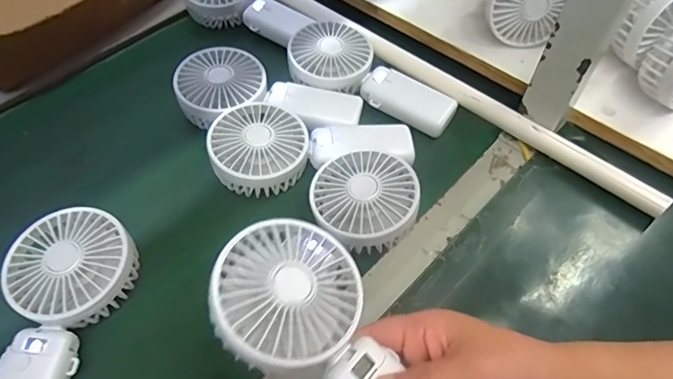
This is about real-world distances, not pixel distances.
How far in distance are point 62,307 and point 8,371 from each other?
0.050m

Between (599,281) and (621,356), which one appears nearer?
(621,356)

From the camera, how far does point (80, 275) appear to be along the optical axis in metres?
0.335

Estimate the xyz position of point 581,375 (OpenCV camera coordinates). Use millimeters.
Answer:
(135, 102, 257)

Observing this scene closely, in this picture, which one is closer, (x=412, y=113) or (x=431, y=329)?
(x=431, y=329)

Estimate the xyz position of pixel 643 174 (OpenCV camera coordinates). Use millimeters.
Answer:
(284, -14, 434)

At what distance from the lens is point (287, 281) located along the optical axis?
269 millimetres

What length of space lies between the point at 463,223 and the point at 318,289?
0.178 meters

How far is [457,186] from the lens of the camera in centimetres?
42.4

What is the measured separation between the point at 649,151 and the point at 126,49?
1.808 feet

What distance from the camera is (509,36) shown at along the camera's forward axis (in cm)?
49.6

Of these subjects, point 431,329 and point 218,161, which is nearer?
point 431,329

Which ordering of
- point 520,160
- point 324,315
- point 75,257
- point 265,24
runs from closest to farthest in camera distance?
point 324,315 < point 75,257 < point 520,160 < point 265,24

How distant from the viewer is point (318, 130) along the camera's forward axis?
43.2cm

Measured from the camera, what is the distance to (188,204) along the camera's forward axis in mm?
407

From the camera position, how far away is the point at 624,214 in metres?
0.407

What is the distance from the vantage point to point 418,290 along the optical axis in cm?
35.9

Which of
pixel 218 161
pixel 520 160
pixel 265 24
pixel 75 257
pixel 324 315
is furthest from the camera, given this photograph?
pixel 265 24

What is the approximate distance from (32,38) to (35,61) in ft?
0.079

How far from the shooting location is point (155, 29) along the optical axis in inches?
21.82

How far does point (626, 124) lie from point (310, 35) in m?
0.315

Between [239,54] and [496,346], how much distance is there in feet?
1.202

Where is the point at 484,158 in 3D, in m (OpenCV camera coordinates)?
(0.140, -0.029, 0.441)
